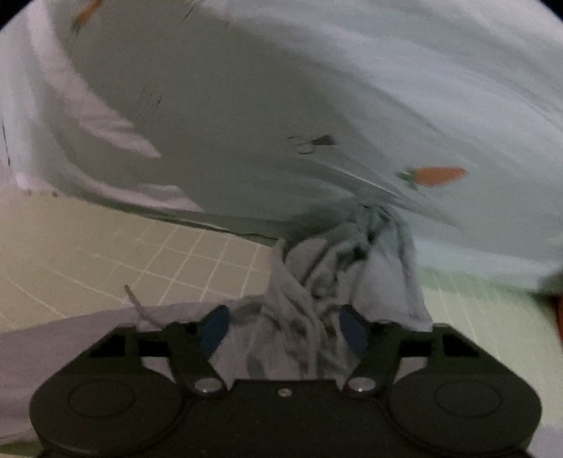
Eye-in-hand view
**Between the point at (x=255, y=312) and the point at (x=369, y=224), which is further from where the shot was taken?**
the point at (x=369, y=224)

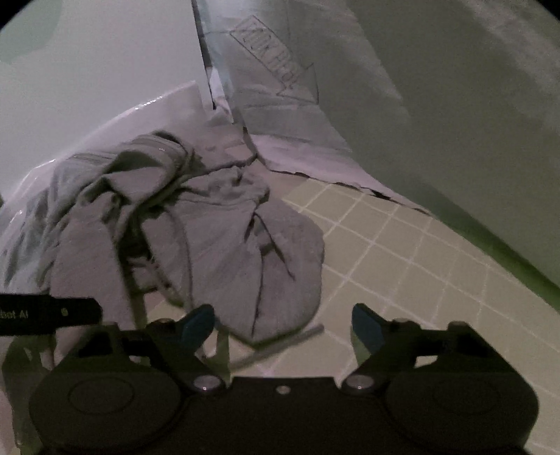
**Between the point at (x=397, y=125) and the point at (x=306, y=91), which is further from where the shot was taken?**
the point at (x=306, y=91)

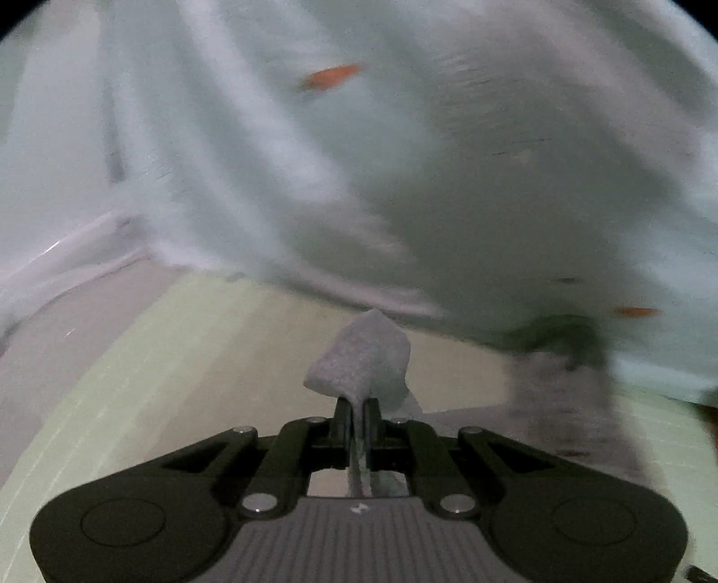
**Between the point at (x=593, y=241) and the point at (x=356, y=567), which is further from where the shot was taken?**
the point at (x=593, y=241)

